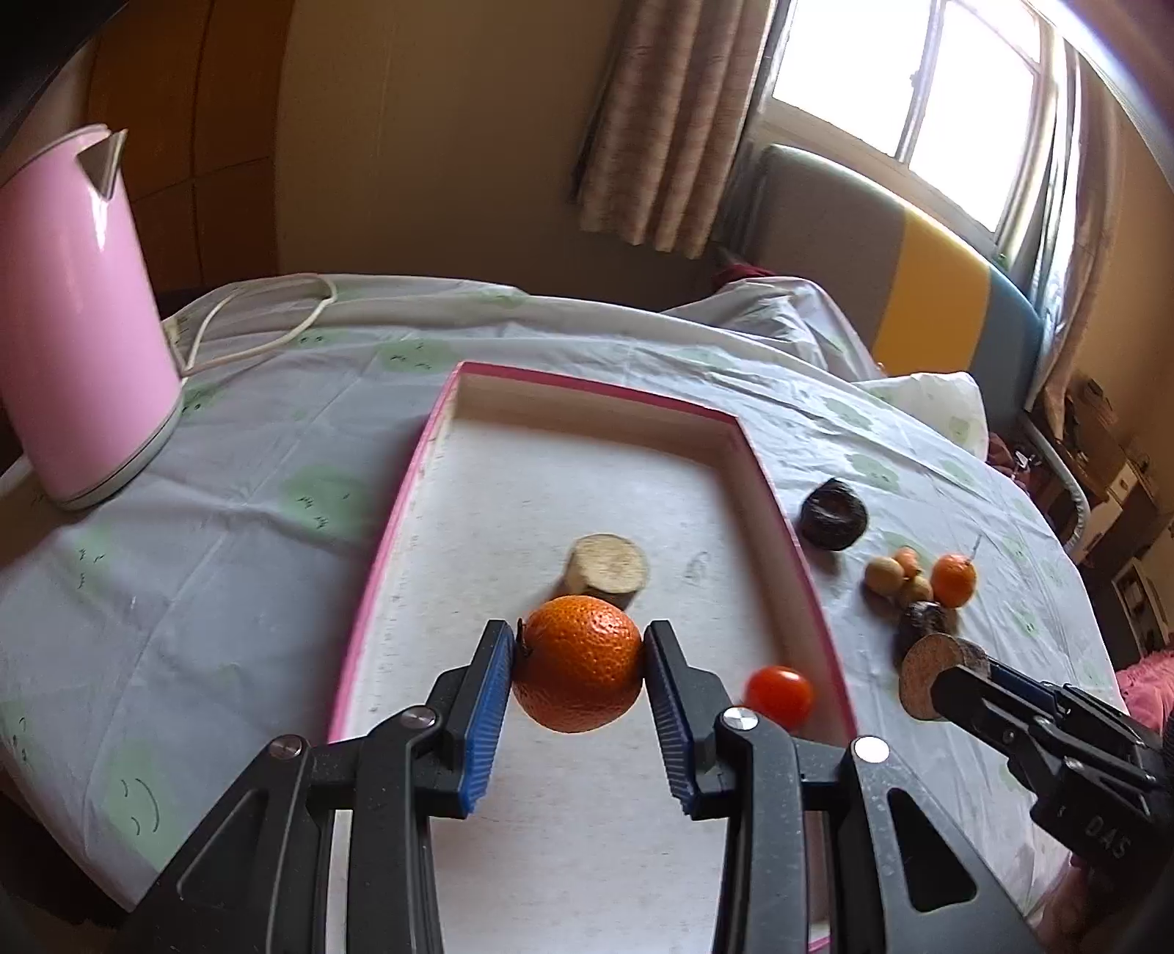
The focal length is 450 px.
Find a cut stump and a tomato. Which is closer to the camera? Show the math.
Cut stump: pixel (608, 569), depth ≈ 18.1 cm
Tomato: pixel (779, 696), depth ≈ 15.5 cm
Compare the depths: 15.5 < 18.1
Closer to the camera: tomato
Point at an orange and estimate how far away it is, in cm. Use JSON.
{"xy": [580, 660], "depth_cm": 10.6}
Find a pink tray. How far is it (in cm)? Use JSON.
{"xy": [381, 558], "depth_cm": 15.4}
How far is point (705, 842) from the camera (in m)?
0.130
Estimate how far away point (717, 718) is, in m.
0.077
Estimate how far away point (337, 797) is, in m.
0.062
